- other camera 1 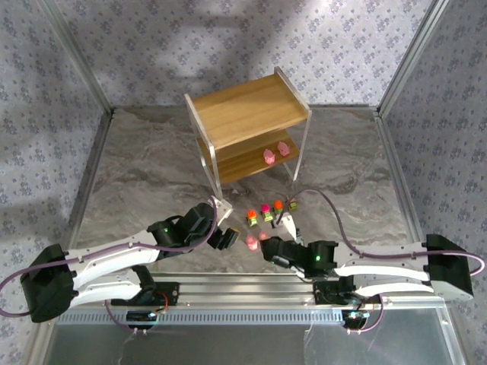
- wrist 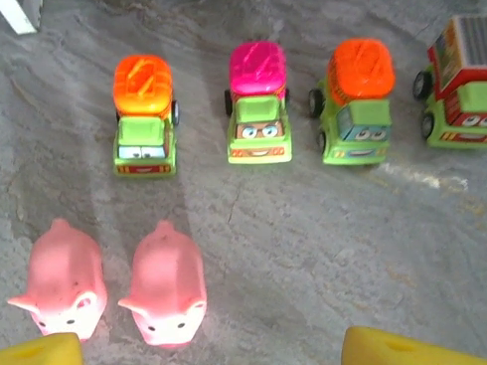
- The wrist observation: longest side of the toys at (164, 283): 45 millimeters.
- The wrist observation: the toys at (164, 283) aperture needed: 31 millimeters.
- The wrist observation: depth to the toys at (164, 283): 149 millimeters.
